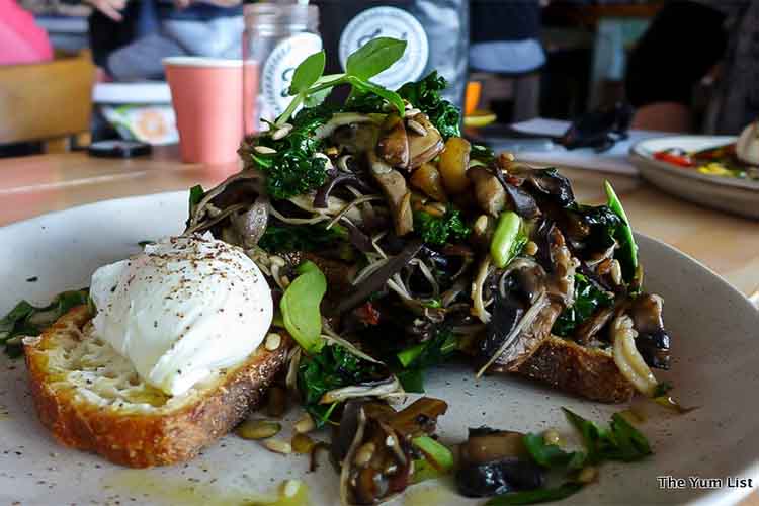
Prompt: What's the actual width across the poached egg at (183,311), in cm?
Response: 6.7 cm

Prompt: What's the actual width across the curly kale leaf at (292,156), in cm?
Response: 4.4 cm

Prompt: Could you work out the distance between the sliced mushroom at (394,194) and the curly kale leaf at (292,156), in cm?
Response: 4.4 cm

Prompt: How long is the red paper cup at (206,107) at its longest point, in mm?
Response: 77 mm

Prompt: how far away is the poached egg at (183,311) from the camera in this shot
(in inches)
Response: 16.0 in

